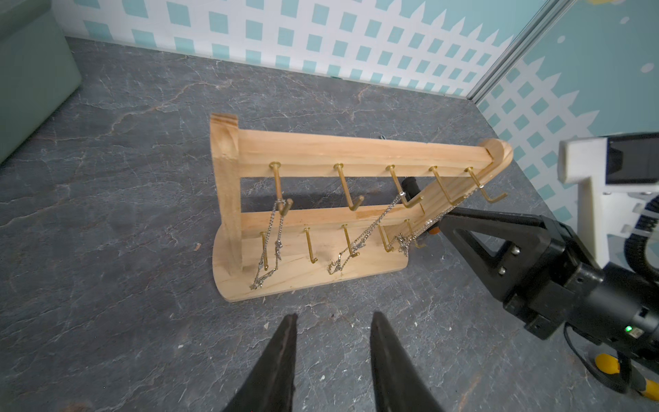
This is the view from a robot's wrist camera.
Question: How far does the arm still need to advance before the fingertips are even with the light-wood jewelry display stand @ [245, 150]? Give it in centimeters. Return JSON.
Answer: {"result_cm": 5.3}

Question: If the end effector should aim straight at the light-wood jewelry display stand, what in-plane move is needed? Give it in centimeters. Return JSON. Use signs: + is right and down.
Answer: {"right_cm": -4.4, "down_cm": -5.6}

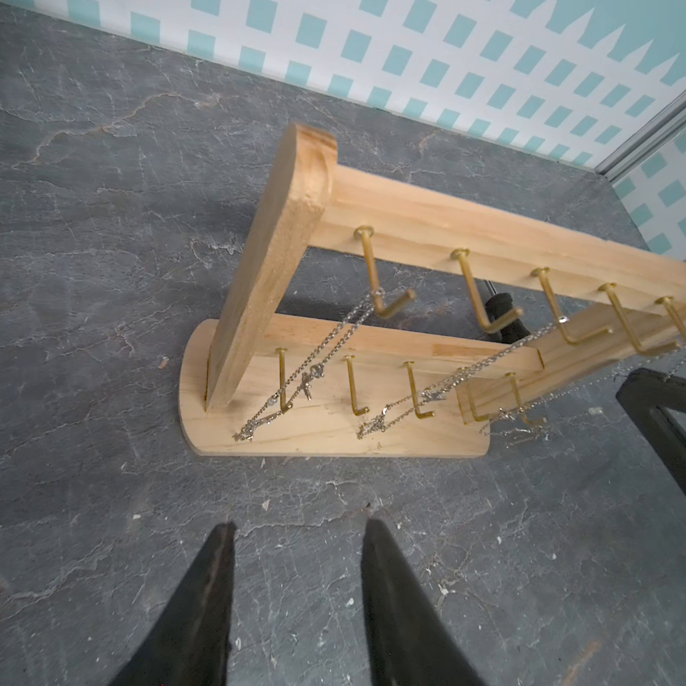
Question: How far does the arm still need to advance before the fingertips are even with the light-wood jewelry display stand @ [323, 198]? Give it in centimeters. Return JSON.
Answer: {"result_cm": 5.1}

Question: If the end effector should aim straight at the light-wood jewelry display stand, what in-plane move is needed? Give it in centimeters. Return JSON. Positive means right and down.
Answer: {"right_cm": 0.8, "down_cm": -7.0}

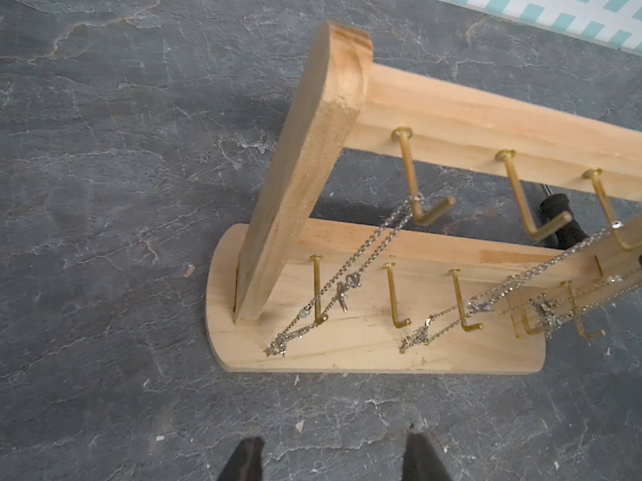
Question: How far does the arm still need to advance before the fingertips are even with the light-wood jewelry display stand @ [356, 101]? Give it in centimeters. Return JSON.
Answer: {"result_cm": 5.7}

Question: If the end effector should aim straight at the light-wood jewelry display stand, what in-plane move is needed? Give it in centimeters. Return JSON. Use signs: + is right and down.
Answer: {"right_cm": 0.7, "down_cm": -6.4}

